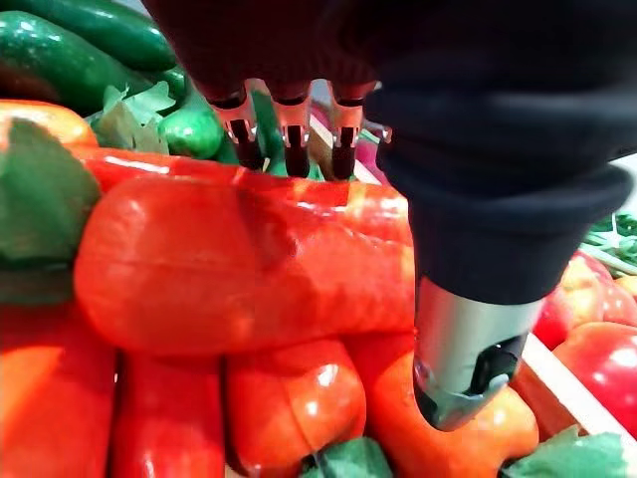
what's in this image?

A close-up of a dark robotic hand with metallic finger parts over shiny red and orange produce, with green vegetables behind and more red produce in a crate to the right.

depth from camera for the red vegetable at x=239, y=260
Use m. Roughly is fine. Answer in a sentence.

The z-distance from the camera to the red vegetable at x=239, y=260 is 0.09 meters.

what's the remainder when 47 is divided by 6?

The remainder is 5, since 6 times 7 is 42.

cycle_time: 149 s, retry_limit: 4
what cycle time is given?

149 s

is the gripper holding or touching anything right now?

Its fingers are around a long, shiny red vegetable that looks like a pepper, though I can't tell if the grip is firm.

